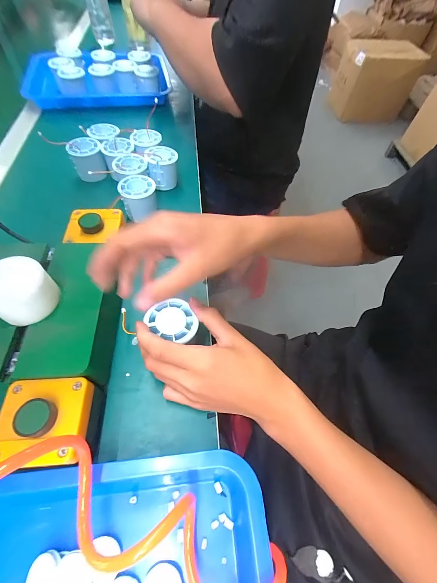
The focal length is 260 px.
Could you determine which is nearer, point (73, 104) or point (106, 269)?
point (106, 269)

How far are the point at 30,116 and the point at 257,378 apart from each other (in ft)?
2.408

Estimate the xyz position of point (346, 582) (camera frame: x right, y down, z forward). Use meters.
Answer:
(0.155, 0.353, 0.314)

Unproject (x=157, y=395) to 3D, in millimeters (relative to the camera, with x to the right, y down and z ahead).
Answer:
(-68, 115, 285)

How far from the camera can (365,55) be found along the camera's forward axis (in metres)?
1.829

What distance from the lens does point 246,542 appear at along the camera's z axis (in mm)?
222

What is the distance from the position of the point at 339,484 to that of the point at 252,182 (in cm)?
67.9

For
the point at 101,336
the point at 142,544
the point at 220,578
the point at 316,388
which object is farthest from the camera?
the point at 316,388

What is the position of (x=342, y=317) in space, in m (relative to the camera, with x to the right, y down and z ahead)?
(0.251, 0.052, 0.523)

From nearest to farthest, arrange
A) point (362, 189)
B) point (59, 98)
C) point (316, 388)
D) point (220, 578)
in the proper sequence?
point (220, 578) < point (316, 388) < point (59, 98) < point (362, 189)

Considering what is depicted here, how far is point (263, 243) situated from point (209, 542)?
0.894 ft

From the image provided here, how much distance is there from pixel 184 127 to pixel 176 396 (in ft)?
1.953

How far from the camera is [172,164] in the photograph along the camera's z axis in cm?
43.7

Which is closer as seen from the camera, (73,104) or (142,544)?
(142,544)

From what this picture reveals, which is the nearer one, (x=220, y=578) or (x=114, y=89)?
(x=220, y=578)

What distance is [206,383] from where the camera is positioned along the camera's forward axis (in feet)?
0.769

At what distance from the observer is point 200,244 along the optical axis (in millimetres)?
230

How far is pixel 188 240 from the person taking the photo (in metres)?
0.227

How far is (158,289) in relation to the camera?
8.97 inches

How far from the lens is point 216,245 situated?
0.237 meters

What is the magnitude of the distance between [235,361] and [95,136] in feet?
1.527

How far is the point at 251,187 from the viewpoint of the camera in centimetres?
72.5

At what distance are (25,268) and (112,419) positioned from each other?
0.569 ft
